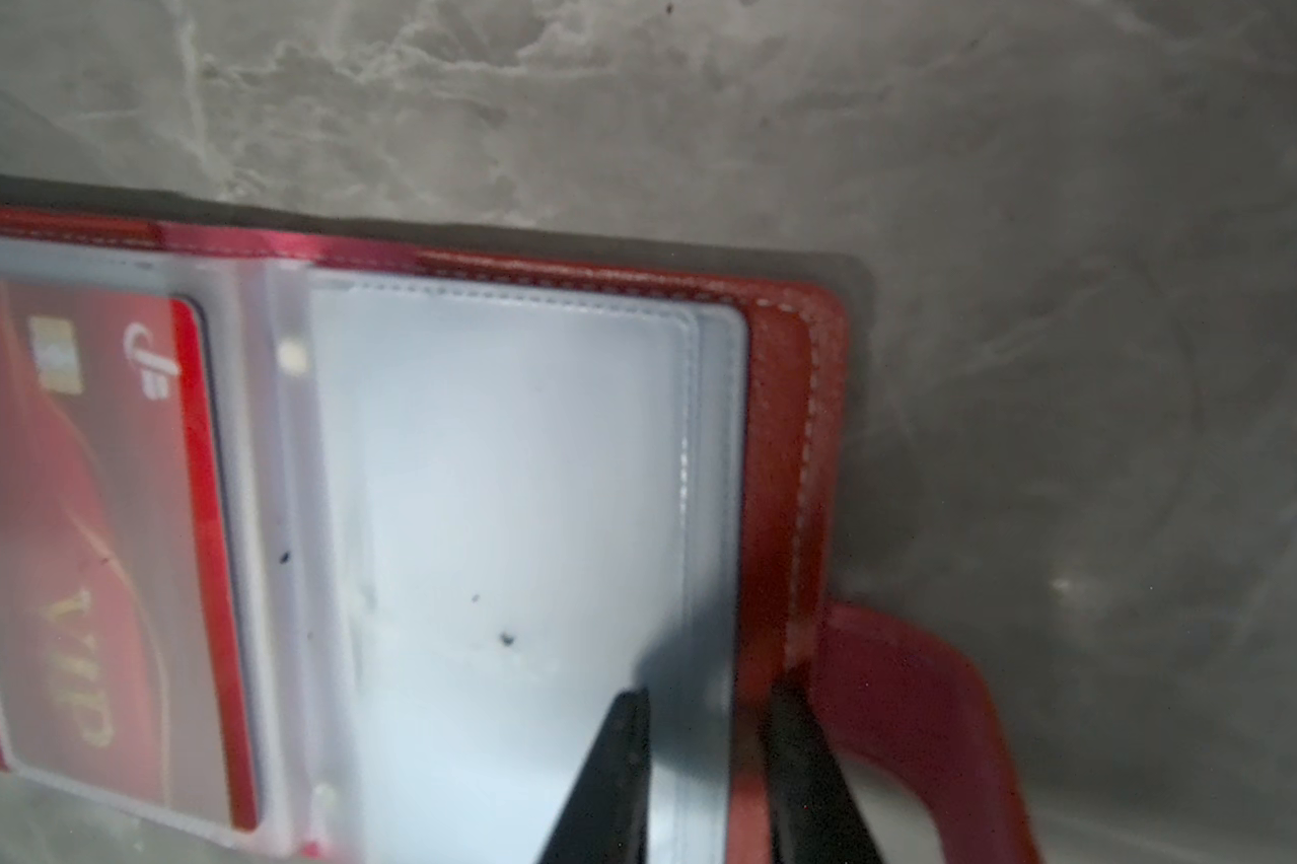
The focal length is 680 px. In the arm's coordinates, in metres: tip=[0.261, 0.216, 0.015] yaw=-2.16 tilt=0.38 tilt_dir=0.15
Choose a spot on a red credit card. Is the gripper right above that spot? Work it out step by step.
Red credit card: pixel (73, 412)
Spot straight below the gripper: (697, 712)
Offset right in the picture ≈ -0.103 m
Offset up in the picture ≈ 0.036 m
Picture right, in the arm's axes = (cos(yaw), sin(yaw)) = (cos(-2.16), sin(-2.16)) = (-0.556, -0.831)
Picture up, in the arm's axes = (-sin(yaw), cos(yaw)) = (0.831, -0.556)
Move = offset right * picture right + offset up * picture up = -0.103 * (-0.556, -0.831) + 0.036 * (0.831, -0.556) = (0.087, 0.066) m
Target = tip + move = (0.261, 0.216) + (0.087, 0.066) = (0.348, 0.282) m
Length of the move = sqrt(0.087^2 + 0.066^2) = 0.109 m
Lined up (within 0.02 m)? 0.109 >= 0.02, so no
